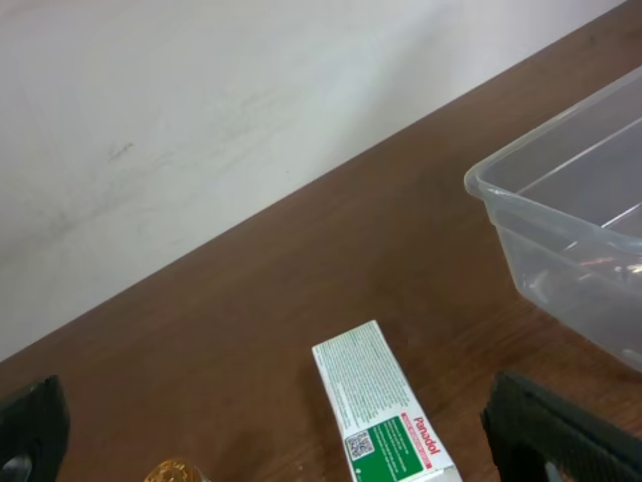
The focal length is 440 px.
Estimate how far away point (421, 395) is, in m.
0.280
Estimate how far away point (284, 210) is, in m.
0.609
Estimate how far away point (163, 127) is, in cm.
56.5
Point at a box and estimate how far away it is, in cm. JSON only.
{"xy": [393, 446], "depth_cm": 23.0}
